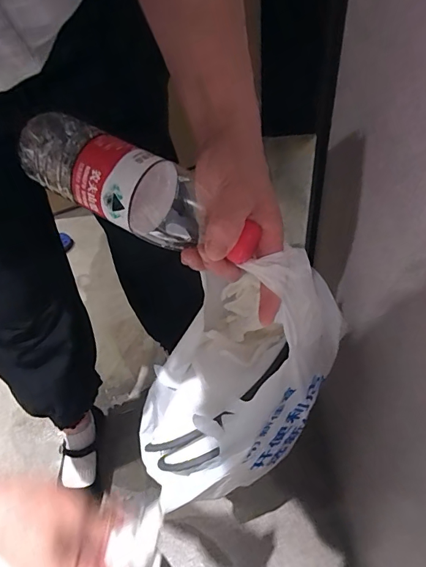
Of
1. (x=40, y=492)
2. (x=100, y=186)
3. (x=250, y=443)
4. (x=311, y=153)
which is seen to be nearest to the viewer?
(x=40, y=492)

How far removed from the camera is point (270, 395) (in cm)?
40.0

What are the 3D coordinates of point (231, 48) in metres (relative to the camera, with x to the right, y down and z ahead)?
(0.014, -0.177, 0.310)

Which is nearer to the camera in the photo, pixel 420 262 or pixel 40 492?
pixel 40 492

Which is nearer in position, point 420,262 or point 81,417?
point 420,262

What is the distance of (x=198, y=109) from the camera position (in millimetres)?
330

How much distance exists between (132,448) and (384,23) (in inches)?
32.92

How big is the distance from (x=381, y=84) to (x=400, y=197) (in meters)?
0.111

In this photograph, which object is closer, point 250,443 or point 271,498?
point 250,443

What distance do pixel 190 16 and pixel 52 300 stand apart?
460mm

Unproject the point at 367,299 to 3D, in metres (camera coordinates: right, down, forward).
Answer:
(0.183, 0.018, 0.488)

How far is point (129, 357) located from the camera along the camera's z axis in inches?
39.65

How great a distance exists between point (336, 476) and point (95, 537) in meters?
0.570

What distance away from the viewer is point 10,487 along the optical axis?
10.52 inches

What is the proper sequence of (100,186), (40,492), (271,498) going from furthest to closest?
(271,498)
(100,186)
(40,492)

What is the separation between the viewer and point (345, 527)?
28.11 inches

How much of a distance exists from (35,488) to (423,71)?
0.404 m

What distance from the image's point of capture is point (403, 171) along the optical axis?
0.364 m

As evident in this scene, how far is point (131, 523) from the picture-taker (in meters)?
0.293

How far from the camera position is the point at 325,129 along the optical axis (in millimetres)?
605

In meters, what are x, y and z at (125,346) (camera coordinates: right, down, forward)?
(-0.216, 0.157, 1.022)

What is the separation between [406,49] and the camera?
332 mm

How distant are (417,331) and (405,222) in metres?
0.099
